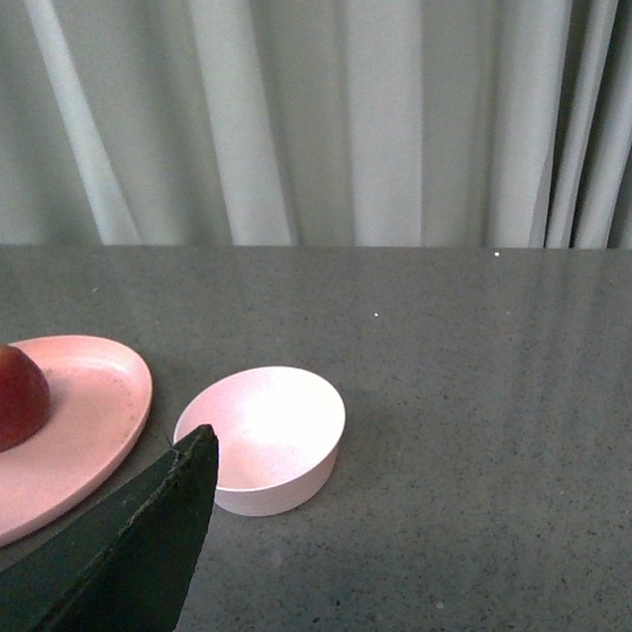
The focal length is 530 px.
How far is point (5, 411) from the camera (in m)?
0.392
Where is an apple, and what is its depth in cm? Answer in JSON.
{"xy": [9, 387], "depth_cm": 39.5}
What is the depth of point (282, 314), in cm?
58.2
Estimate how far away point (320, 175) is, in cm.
68.6
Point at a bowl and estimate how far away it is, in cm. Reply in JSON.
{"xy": [275, 418], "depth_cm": 43.4}
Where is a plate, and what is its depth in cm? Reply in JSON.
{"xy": [24, 486], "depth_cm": 38.0}
